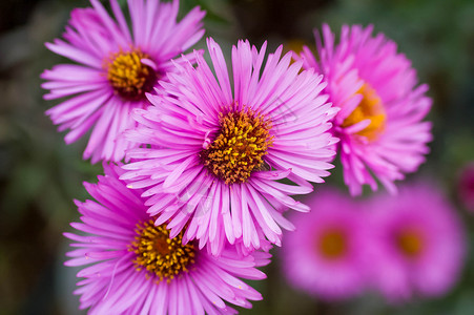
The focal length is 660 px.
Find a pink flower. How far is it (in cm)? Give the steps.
Location: (231, 146)
Opposite edges: (156, 222), (311, 70)
Size in pixels = √((311 − 156)² + (222 − 70)²) = 217 px
Physical size ≈ 3.8 cm
Distance = focal length × physical size ÷ size in pixels = 660 × 3.8 ÷ 217 = 11.6 cm
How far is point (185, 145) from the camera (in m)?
0.114
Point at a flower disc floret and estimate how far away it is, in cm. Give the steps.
Location: (239, 145)
Opposite edges: (220, 177), (256, 113)
Size in pixels = √((256 − 220)² + (177 − 113)²) = 73 px
Physical size ≈ 1.4 cm
Distance = focal length × physical size ÷ size in pixels = 660 × 1.4 ÷ 73 = 12.7 cm
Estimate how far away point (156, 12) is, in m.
0.126
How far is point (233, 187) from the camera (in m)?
0.121
